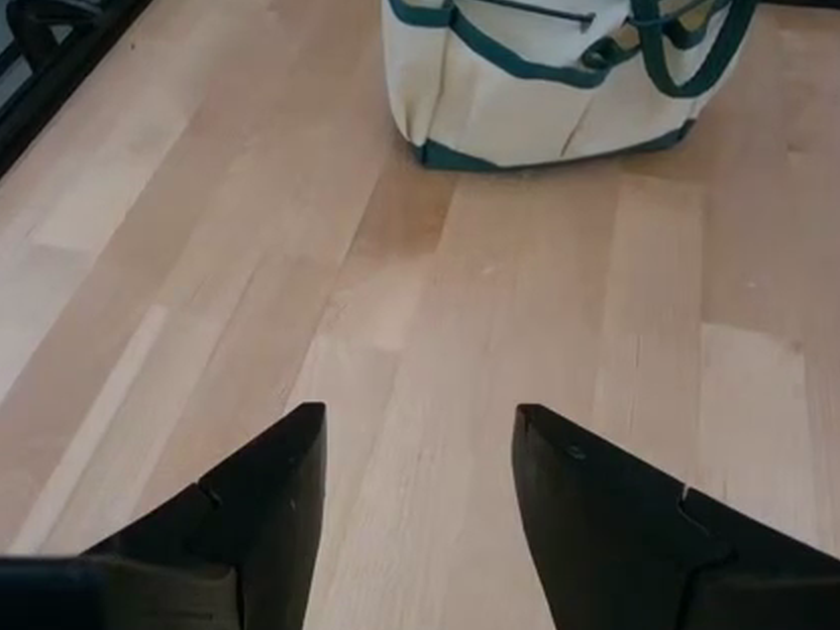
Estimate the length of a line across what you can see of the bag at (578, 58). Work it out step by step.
Actual size ≈ 17.4 cm
Opposite edges: (386, 58), (733, 58)
Apparent size = 733 - 386 = 347 px
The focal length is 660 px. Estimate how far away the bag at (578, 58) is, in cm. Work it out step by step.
Distance from the camera = focal length × actual size / apparent size = 660 × 17.4 / 347 = 33.1 cm
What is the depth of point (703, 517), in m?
0.07
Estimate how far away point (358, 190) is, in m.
0.40
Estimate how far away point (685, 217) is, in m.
0.37
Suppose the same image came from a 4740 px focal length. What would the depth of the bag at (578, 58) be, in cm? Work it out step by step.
Distance from the camera = focal length × actual size / apparent size = 4740 × 17.4 / 347 = 237.7 cm
